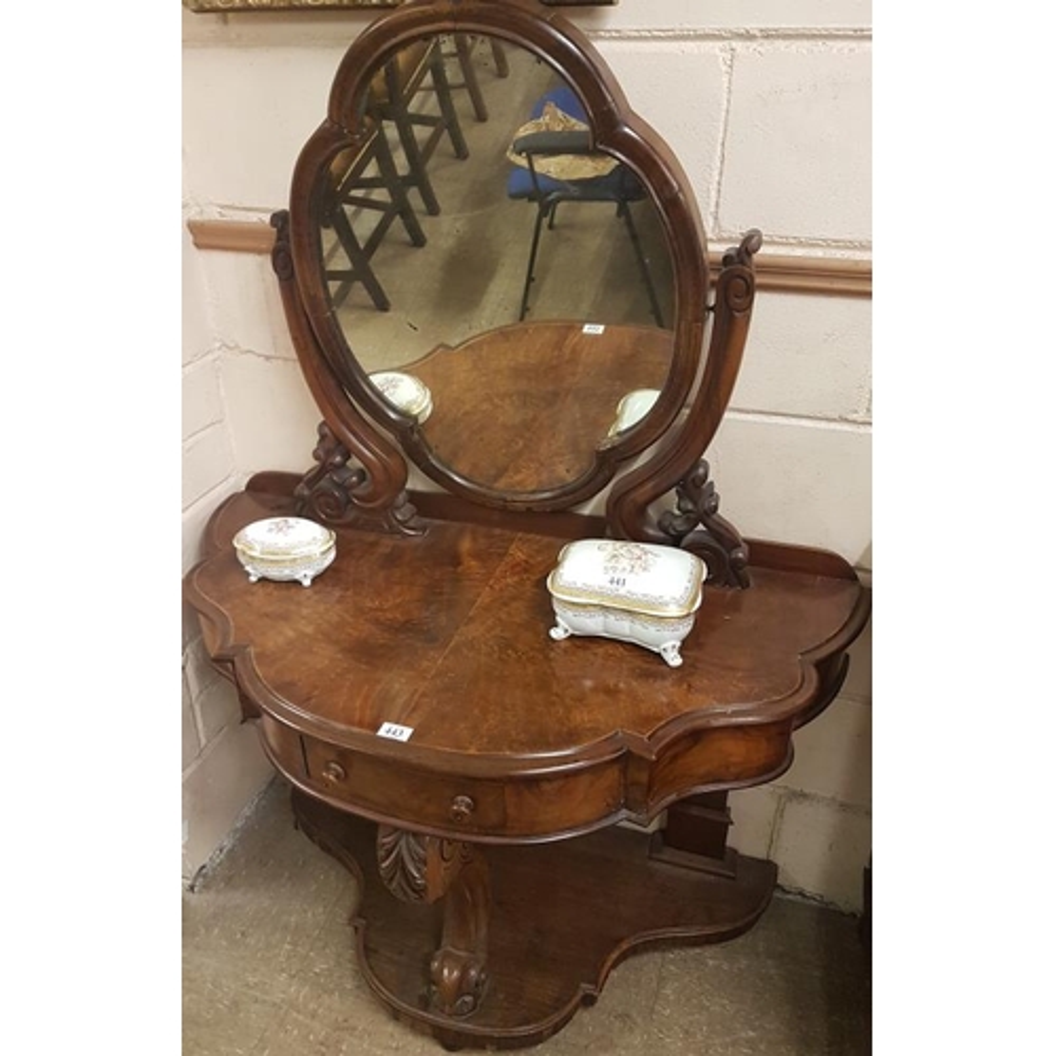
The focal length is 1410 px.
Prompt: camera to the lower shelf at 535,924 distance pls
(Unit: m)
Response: Estimated at 2.70 meters.

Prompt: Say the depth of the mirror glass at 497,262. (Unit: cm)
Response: The camera is 225 centimeters from the mirror glass at 497,262.

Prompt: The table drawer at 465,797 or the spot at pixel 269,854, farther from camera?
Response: The spot at pixel 269,854, I'd say.

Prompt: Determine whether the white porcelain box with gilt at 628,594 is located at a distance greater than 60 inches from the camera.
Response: yes

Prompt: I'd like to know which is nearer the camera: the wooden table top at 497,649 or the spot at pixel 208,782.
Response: The nearer one is the wooden table top at 497,649.

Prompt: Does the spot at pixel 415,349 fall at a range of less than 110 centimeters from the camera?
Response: no

